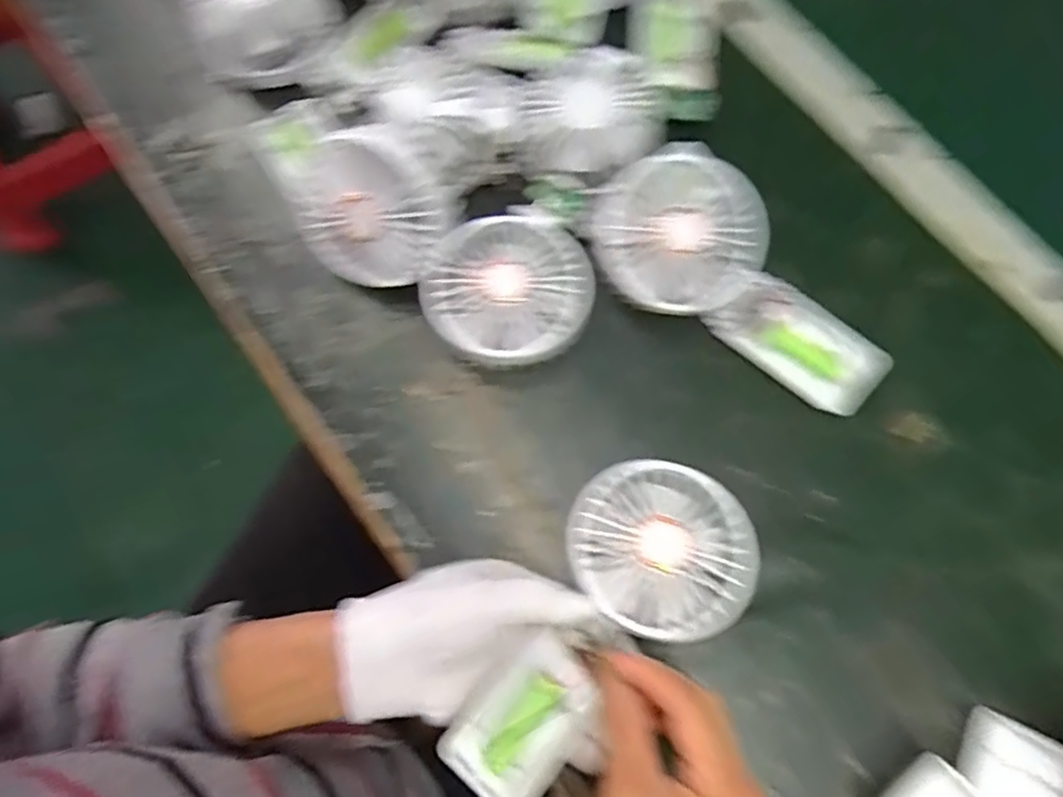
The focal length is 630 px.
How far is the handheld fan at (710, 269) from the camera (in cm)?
36.8
